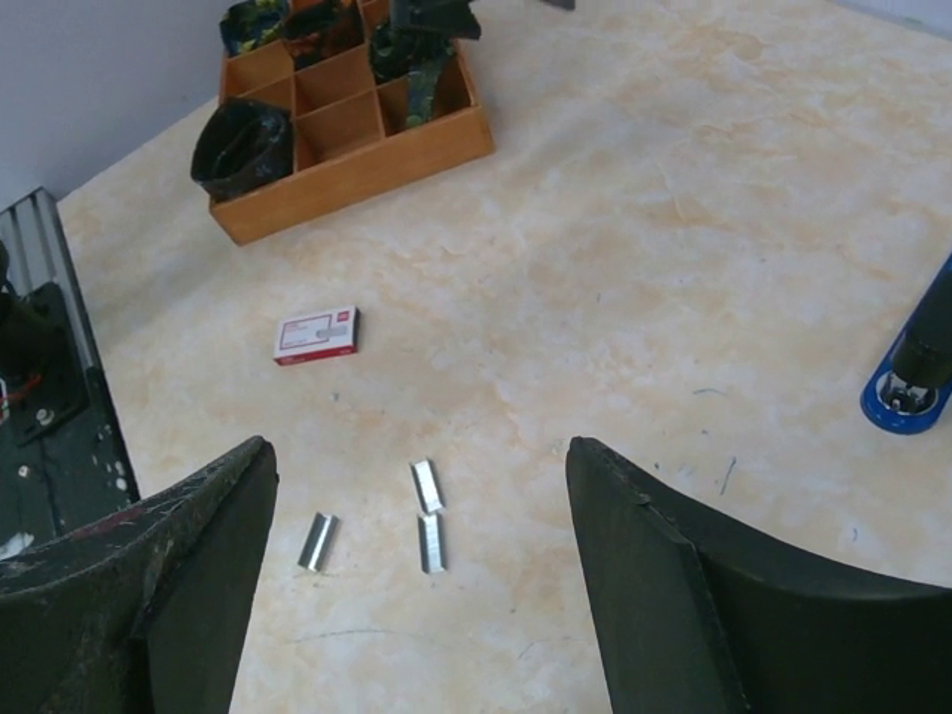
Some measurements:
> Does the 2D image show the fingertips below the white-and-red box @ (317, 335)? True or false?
True.
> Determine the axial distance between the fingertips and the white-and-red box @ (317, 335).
For the fingertips to be even with the white-and-red box @ (317, 335), the arm must advance 261 millimetres.
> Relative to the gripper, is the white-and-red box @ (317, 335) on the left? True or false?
True.
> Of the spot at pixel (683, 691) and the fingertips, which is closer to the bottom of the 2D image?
The spot at pixel (683, 691) is closer to the bottom edge than the fingertips.
